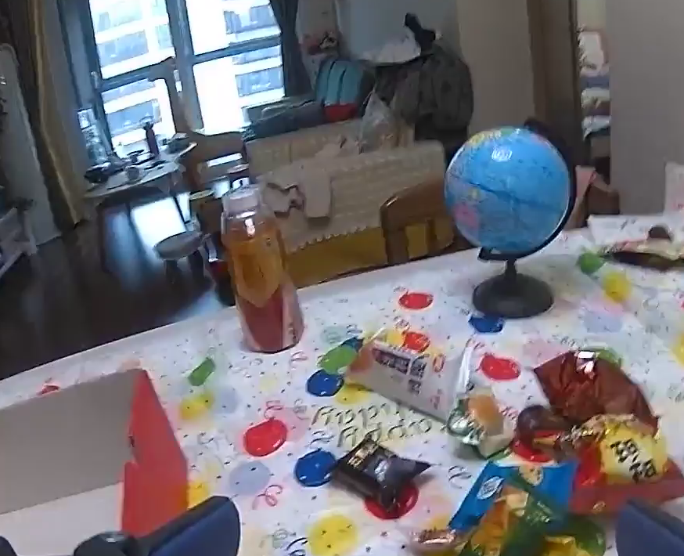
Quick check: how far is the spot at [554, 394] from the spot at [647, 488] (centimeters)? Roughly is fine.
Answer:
13
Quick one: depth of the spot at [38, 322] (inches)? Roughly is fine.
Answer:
118
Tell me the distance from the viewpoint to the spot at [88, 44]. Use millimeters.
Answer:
4562
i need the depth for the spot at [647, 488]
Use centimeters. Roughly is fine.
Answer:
33
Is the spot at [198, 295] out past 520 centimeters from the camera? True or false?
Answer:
false
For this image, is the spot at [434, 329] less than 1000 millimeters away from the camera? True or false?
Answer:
true
